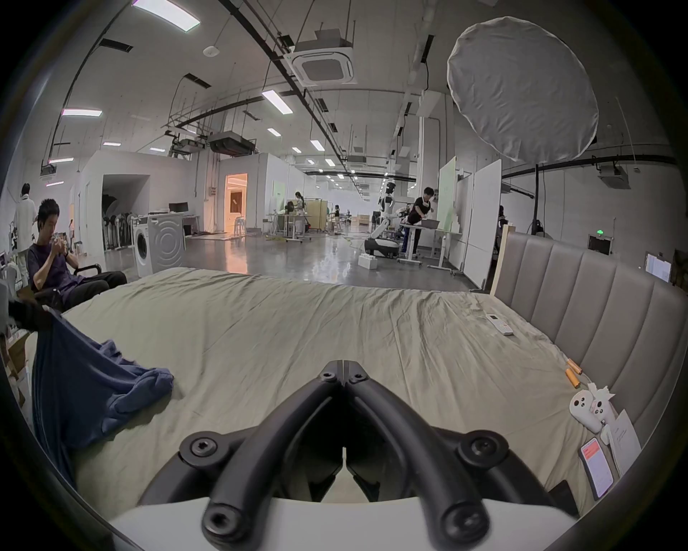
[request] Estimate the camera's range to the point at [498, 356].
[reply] About 1.5 ft.
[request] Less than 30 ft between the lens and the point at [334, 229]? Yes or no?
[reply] Yes.
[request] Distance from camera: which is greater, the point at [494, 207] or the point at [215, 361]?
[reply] The point at [494, 207].
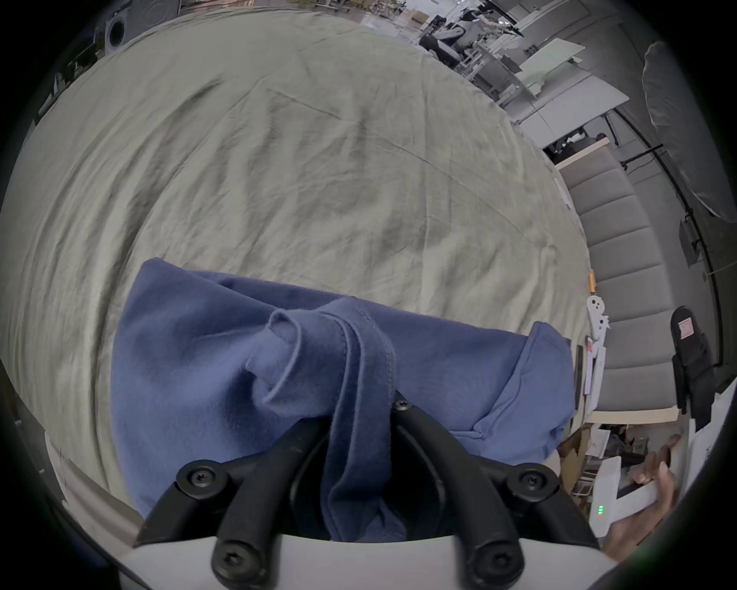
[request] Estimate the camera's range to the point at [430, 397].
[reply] About 0.4 ft.
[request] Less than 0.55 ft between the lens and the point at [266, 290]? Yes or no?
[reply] Yes.
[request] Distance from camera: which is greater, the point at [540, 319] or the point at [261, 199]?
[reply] The point at [540, 319].
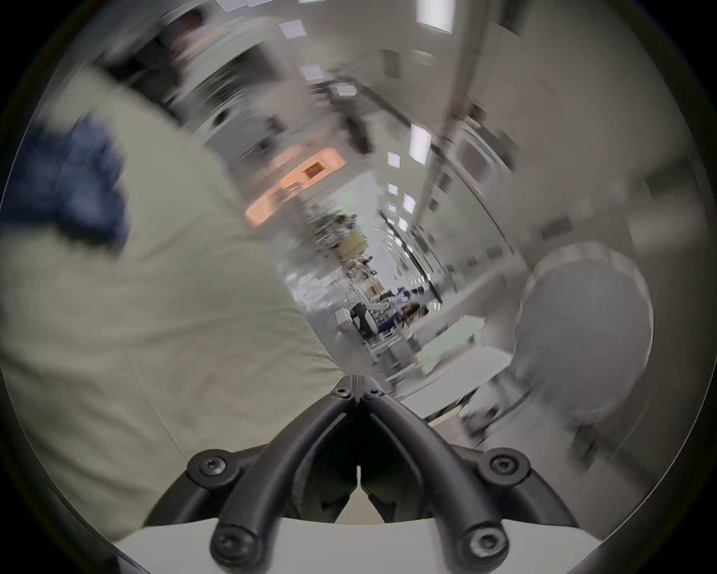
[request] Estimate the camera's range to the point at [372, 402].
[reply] About 0.3 ft.
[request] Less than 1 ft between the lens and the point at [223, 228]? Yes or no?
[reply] No.
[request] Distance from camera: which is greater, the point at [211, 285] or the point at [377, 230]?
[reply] The point at [377, 230].
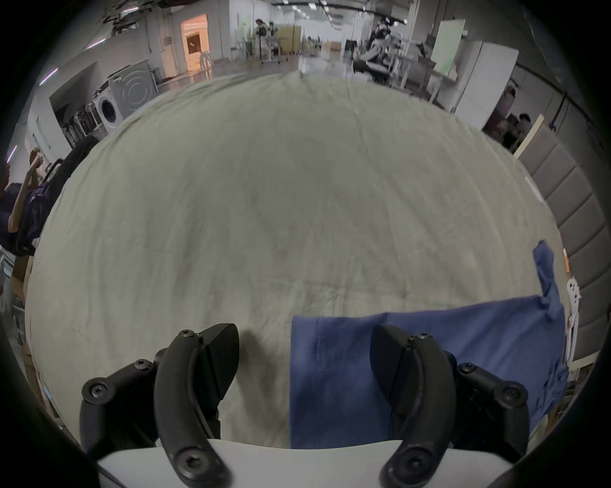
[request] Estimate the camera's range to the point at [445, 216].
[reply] About 0.5 ft.
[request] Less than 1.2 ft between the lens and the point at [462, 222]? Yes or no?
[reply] Yes.
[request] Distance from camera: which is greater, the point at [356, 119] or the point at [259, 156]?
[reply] The point at [356, 119].
